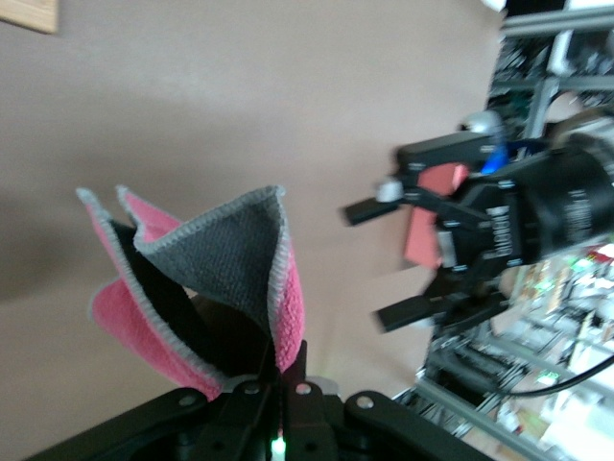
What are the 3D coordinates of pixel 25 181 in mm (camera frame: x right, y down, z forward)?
(-315, -58, 408)

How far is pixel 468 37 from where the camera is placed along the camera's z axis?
0.966m

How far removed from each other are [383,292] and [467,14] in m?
0.742

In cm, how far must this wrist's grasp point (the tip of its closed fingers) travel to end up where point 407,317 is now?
16.9

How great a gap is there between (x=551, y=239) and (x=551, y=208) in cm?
2.2

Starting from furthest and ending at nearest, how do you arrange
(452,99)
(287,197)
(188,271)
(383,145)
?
(452,99), (383,145), (287,197), (188,271)

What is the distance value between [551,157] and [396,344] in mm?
940

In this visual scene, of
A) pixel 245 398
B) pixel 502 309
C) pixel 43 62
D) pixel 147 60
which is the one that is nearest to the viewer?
pixel 245 398

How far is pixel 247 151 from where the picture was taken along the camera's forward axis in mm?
592

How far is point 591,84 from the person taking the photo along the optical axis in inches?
52.94

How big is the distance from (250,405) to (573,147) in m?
0.289

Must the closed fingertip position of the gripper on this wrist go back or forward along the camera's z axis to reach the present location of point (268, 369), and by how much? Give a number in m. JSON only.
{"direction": "back", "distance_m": 0.030}

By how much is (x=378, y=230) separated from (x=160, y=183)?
0.544 m

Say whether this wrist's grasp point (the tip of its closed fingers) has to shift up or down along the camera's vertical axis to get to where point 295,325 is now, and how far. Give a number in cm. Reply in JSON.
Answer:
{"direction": "up", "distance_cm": 2.8}

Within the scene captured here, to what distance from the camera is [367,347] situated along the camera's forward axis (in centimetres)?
101.0

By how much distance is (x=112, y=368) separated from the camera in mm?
529

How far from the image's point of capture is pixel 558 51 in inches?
51.81

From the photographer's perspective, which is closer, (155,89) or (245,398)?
(245,398)

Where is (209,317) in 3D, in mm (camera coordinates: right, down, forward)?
(-49, 41, 182)

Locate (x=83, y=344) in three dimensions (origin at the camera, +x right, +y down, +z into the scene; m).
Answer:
(-0.303, 0.147, 0.494)

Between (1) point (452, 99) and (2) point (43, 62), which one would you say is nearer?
(2) point (43, 62)

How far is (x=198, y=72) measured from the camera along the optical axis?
50.8cm

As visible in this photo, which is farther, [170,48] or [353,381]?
[353,381]

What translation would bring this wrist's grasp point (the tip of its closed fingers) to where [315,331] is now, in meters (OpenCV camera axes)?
(0.022, 0.155, 0.669)

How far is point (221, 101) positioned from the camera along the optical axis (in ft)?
1.773

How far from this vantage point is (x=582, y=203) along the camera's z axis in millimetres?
253

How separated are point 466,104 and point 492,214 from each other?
2.968 ft
